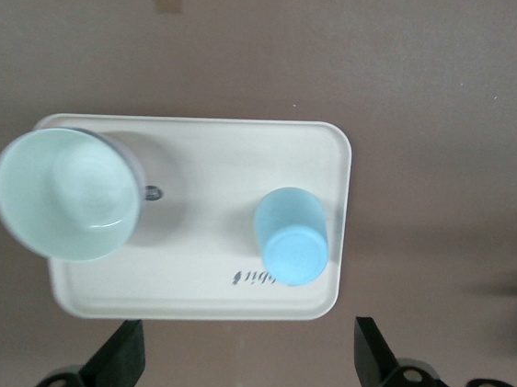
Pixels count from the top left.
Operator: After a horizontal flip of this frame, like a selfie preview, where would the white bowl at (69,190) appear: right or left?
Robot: Right.
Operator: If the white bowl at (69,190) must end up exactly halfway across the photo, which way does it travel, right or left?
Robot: Right.
